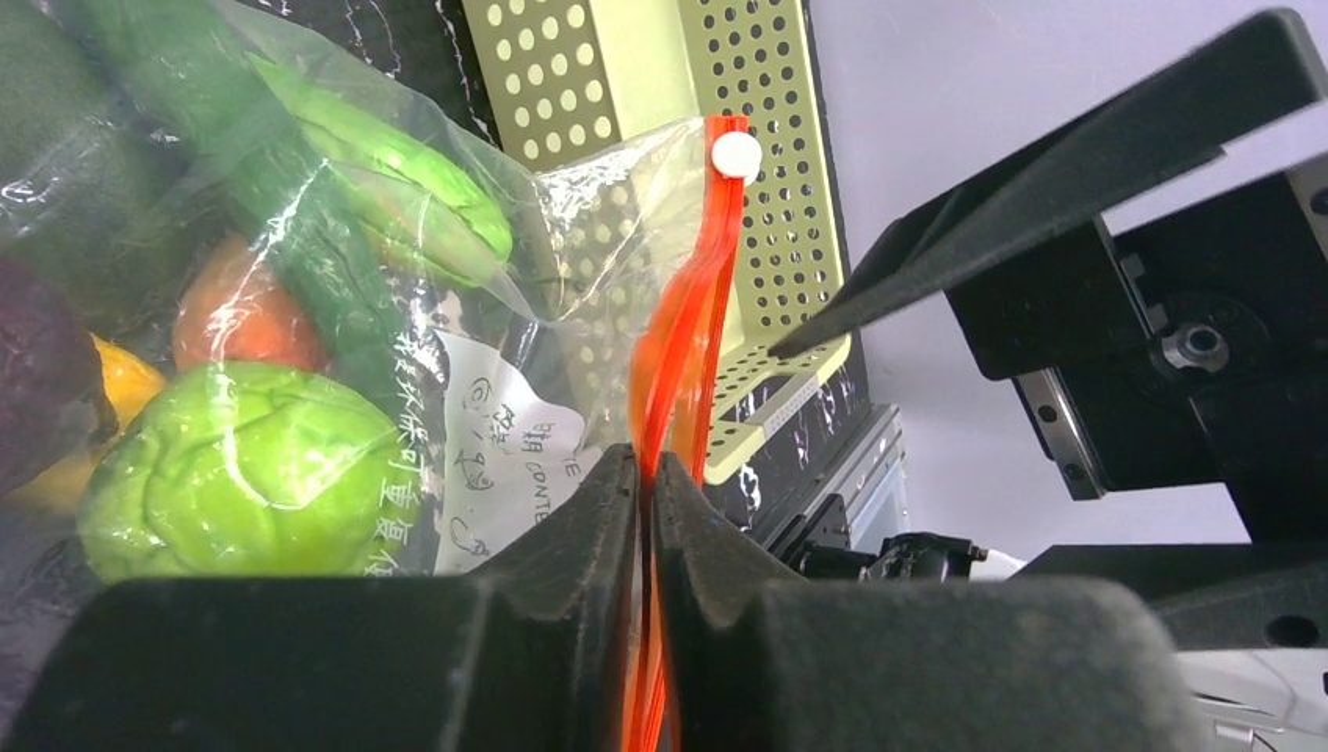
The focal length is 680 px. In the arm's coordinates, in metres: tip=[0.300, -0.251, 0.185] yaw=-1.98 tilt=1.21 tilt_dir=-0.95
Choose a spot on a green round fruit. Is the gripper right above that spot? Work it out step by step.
Green round fruit: pixel (251, 481)
Spot straight below the gripper: (566, 459)
Gap right in the image ≈ -0.047 m
Gap up in the image ≈ -0.005 m
Image right, in the arm's axes = (cos(yaw), sin(yaw)) = (cos(-1.98), sin(-1.98)) = (-0.398, -0.917)
Image up, in the arm's axes = (-sin(yaw), cos(yaw)) = (0.917, -0.398)
Move = gap right * image right + gap up * image up = -0.047 * (-0.398, -0.917) + (-0.005) * (0.917, -0.398) = (0.014, 0.045) m
Goal = tip + move = (0.300, -0.251) + (0.014, 0.045) = (0.314, -0.206) m
Length of the move = sqrt(0.014^2 + 0.045^2) = 0.047 m
Lined up (within 0.02 m)? 0.047 >= 0.02, so no
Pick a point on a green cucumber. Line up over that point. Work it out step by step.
Green cucumber: pixel (173, 50)
Spot straight below the gripper: (566, 459)
Gap right in the image ≈ -0.048 m
Gap up in the image ≈ 0.120 m
Image right, in the arm's axes = (cos(yaw), sin(yaw)) = (cos(-1.98), sin(-1.98)) = (-0.398, -0.917)
Image up, in the arm's axes = (-sin(yaw), cos(yaw)) = (0.917, -0.398)
Move = gap right * image right + gap up * image up = -0.048 * (-0.398, -0.917) + 0.120 * (0.917, -0.398) = (0.129, -0.004) m
Goal = tip + move = (0.300, -0.251) + (0.129, -0.004) = (0.429, -0.255) m
Length of the move = sqrt(0.129^2 + (-0.004)^2) = 0.129 m
Already lined up (within 0.02 m)? 0.129 >= 0.02, so no
